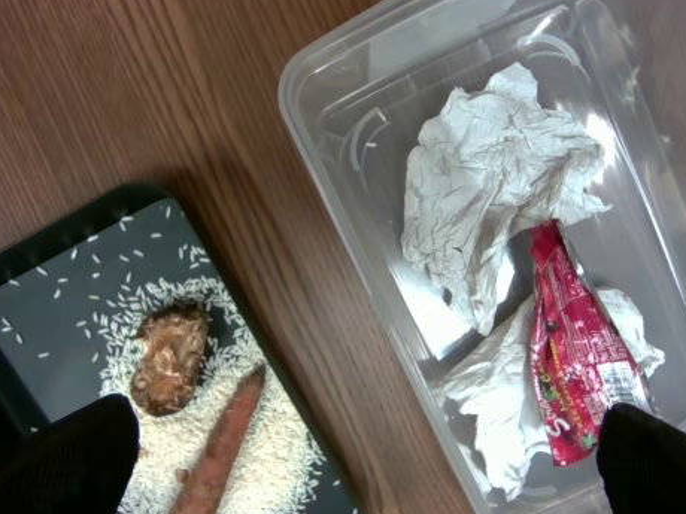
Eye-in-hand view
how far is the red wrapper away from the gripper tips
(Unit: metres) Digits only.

0.220

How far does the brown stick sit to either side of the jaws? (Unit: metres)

0.101 to the left

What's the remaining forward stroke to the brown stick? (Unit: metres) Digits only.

0.123

